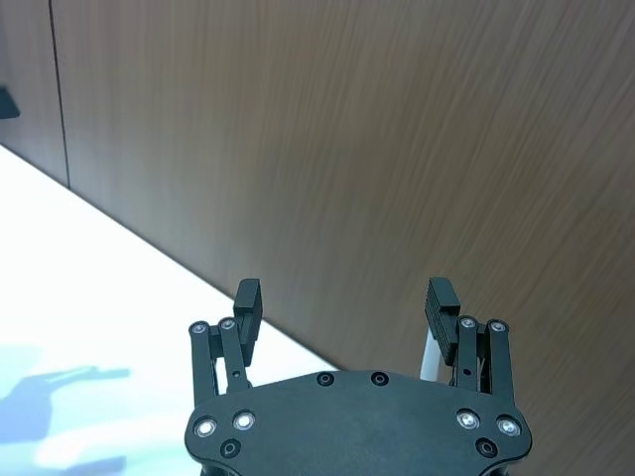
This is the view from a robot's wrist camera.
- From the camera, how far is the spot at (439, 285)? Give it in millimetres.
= 173
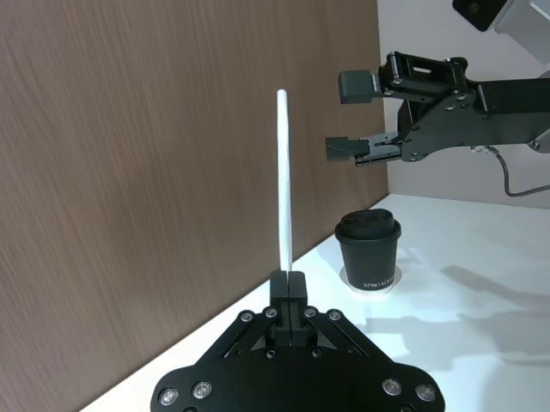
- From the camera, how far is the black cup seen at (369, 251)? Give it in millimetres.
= 433
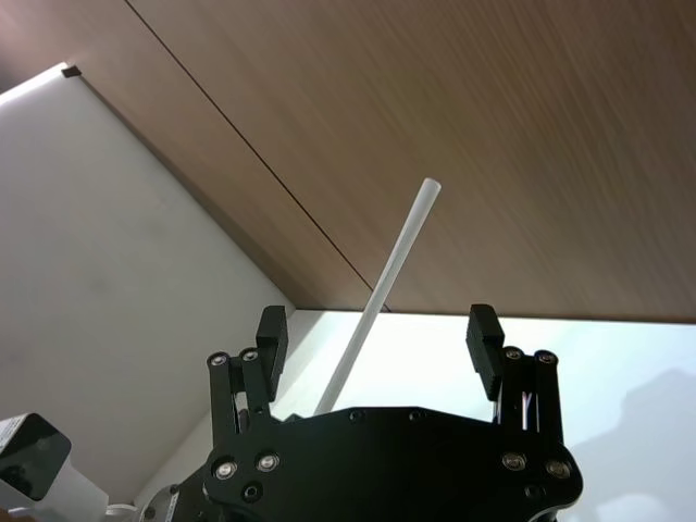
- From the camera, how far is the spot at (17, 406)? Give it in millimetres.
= 779
